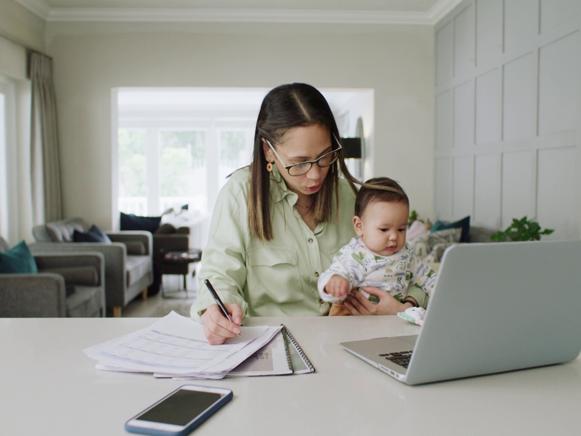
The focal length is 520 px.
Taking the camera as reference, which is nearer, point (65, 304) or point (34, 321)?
point (34, 321)

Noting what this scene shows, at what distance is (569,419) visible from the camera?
708 millimetres

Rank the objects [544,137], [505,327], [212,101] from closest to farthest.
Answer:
[505,327], [544,137], [212,101]

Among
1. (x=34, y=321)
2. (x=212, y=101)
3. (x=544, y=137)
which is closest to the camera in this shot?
(x=34, y=321)

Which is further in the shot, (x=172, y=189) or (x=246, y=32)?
(x=172, y=189)

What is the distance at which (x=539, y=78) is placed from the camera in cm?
328

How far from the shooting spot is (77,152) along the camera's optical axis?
5.29 m

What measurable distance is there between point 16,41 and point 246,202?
4065mm

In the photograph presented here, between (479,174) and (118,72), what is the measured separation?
3628mm

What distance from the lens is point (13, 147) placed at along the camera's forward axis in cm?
478

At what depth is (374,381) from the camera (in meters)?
0.84

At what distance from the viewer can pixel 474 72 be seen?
14.1ft

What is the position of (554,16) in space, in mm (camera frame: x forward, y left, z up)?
(3070, -1586, 1208)

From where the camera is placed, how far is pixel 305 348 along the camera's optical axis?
102 centimetres

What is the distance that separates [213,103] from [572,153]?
25.8 feet

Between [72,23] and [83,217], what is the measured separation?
1.93 meters

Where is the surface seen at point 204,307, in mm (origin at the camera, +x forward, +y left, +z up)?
(1196, 199, -206)

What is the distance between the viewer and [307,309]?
151 cm

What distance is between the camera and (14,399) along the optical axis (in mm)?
787

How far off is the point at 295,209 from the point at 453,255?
2.87 feet

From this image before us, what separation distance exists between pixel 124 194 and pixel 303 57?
6386mm

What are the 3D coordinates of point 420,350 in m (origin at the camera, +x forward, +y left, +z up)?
(0.76, -0.19, -0.20)

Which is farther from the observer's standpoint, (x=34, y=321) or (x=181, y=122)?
(x=181, y=122)
